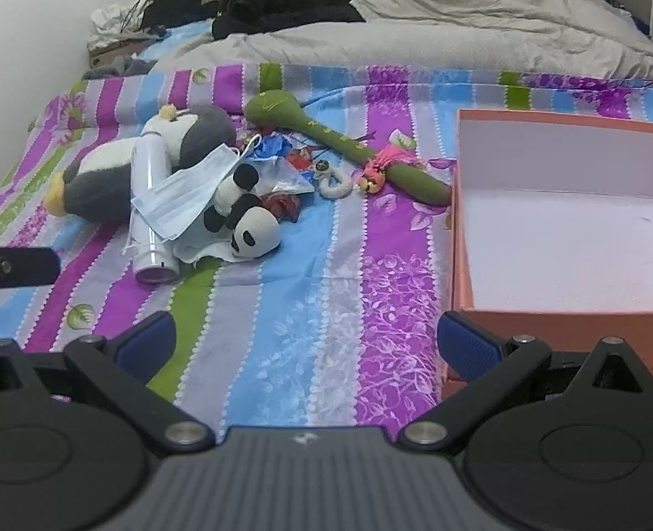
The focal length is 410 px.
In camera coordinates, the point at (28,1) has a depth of 108.3 centimeters.
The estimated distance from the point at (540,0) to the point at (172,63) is 105.1 centimeters.
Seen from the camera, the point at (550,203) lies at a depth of 47.2 centimeters.
